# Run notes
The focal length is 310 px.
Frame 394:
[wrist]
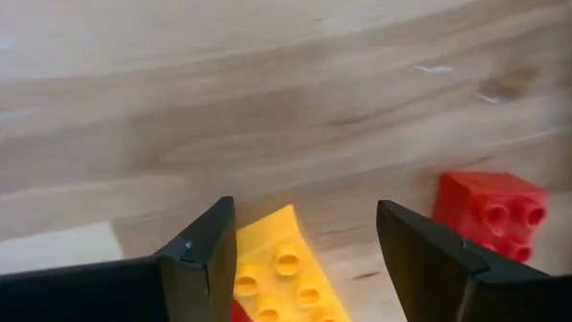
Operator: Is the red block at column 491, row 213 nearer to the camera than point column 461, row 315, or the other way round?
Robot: Point column 461, row 315.
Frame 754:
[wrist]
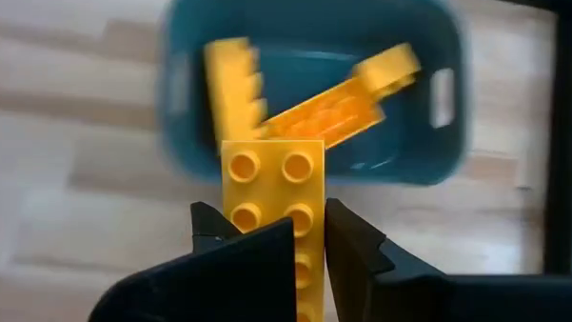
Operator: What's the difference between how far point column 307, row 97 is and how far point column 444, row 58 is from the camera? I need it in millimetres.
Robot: 35 millimetres.
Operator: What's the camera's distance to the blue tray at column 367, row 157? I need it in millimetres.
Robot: 210 millimetres.
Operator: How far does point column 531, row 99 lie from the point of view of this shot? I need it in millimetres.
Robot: 231 millimetres.
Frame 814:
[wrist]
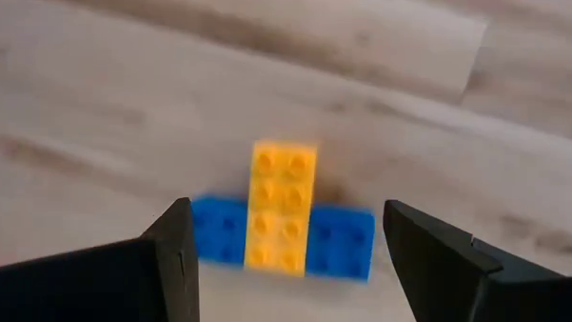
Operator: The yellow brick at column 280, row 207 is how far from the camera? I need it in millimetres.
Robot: 145 millimetres.
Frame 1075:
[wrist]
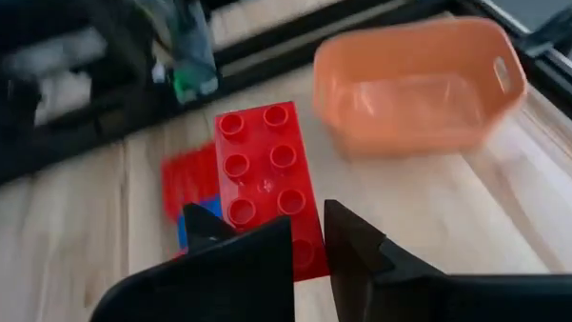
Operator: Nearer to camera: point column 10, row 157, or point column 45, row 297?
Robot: Point column 45, row 297.
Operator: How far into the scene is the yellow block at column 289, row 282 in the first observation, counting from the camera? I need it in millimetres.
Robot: 108 millimetres.
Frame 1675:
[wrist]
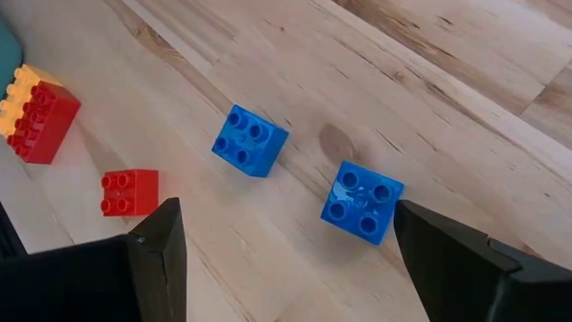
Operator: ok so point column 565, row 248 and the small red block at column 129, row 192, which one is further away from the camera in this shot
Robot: The small red block at column 129, row 192.
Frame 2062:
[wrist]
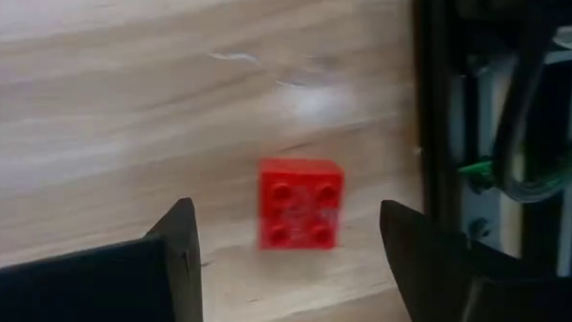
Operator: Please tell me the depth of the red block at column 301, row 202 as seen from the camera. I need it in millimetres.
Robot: 115 millimetres.
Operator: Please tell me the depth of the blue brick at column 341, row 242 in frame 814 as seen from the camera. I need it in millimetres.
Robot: 149 millimetres.
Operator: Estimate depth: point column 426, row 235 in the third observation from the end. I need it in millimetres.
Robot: 234 millimetres.
